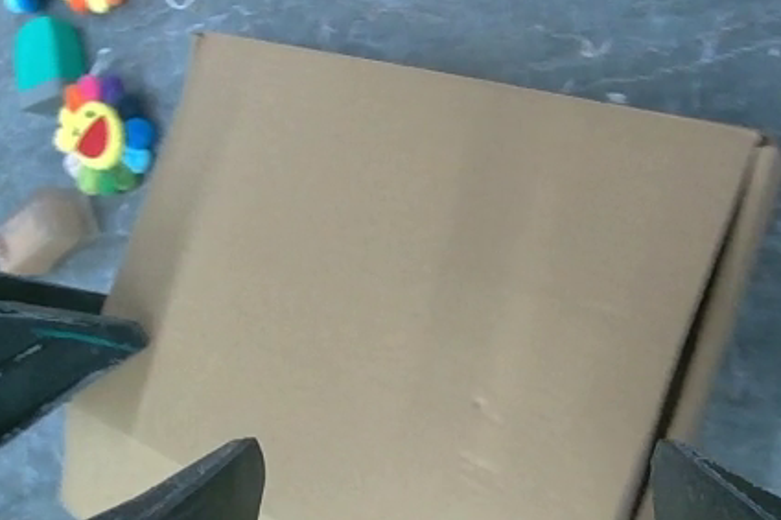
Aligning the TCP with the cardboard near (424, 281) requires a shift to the left.
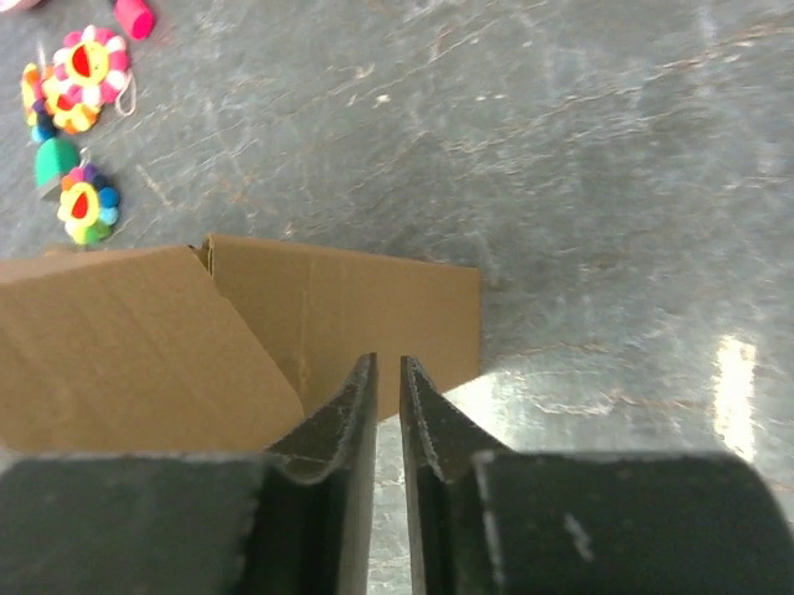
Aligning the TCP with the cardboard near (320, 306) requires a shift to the left.
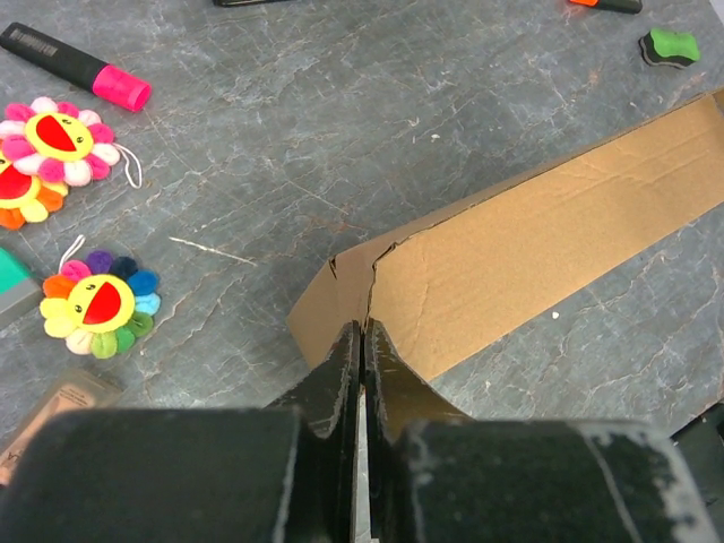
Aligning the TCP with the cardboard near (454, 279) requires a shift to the right.
